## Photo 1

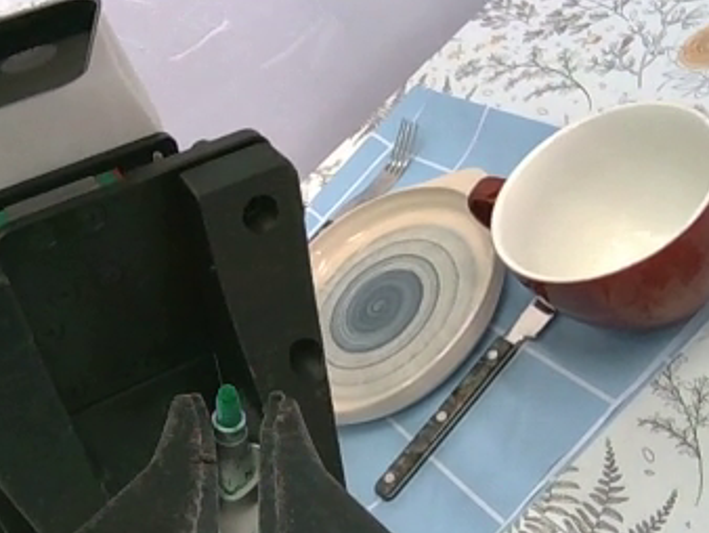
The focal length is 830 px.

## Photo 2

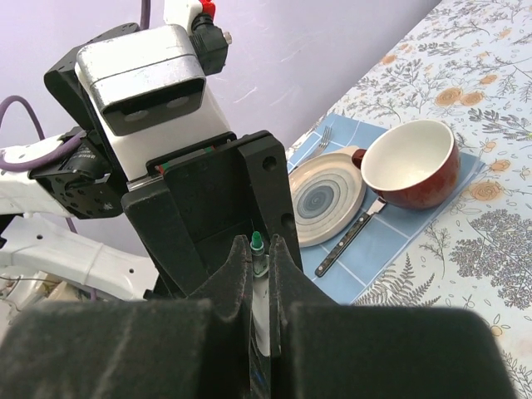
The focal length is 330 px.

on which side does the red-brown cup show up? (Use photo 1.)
right
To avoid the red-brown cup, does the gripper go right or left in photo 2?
left
